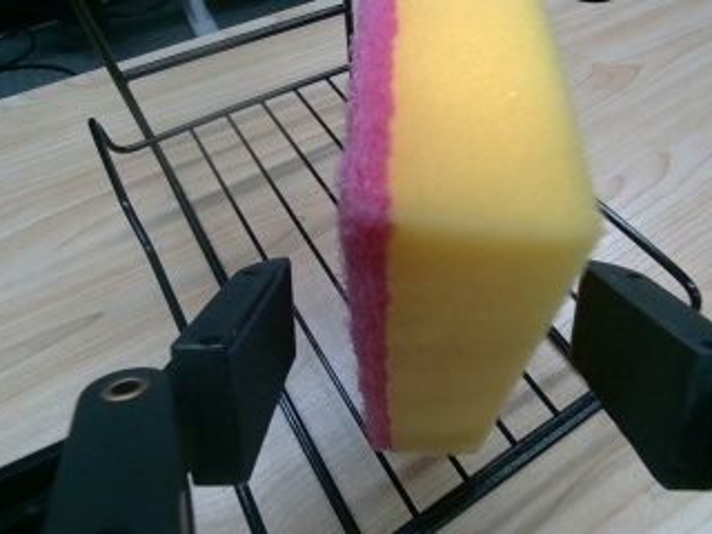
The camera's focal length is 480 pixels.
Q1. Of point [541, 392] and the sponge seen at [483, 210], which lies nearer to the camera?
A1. The sponge seen at [483, 210]

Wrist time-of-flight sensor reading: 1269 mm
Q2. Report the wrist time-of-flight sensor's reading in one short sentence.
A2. The wrist time-of-flight sensor reads 1269 mm.

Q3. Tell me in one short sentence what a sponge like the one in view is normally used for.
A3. It is normally used for washing dishes and scrubbing surfaces.

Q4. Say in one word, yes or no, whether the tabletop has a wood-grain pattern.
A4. Yes

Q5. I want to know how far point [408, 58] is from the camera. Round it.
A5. Approx. 0.06 m

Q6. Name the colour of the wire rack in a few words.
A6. The rack is black.

